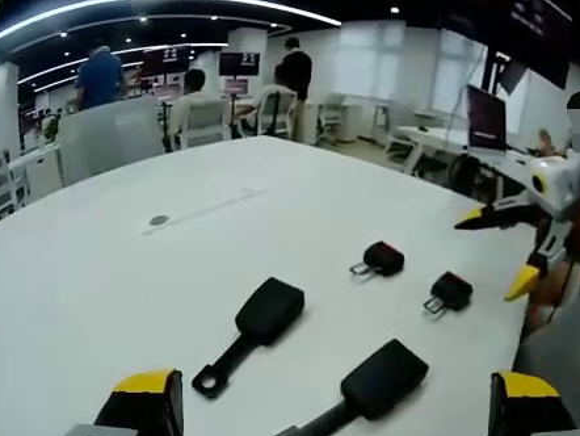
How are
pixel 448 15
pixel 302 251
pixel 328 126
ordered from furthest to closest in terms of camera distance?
pixel 328 126 > pixel 448 15 > pixel 302 251

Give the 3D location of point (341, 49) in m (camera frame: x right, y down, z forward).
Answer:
(0.833, -3.165, 4.423)

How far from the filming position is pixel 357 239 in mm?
450

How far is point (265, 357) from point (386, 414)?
0.128 metres

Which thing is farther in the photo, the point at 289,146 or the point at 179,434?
the point at 289,146

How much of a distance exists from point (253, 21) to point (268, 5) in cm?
98.9

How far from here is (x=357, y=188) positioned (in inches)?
26.16

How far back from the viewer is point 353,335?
0.273 meters

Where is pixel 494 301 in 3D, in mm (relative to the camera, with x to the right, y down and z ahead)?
(285, 116, 301)

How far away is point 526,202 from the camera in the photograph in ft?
0.870

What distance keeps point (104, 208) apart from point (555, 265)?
846 mm

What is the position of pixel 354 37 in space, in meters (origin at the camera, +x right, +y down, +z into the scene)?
(1.020, -3.287, 4.143)

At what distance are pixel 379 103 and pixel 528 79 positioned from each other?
2417mm

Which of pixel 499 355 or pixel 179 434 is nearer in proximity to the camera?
pixel 179 434

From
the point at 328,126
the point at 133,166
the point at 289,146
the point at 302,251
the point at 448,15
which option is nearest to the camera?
the point at 302,251

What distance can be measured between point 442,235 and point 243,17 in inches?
221.71

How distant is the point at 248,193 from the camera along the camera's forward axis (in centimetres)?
62.4

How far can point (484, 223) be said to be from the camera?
0.294 meters

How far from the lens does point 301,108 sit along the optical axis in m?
3.504

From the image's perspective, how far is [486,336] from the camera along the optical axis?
0.248m

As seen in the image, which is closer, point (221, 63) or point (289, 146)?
point (289, 146)

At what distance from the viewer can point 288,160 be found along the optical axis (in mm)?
867

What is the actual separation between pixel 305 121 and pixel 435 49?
2.300 m
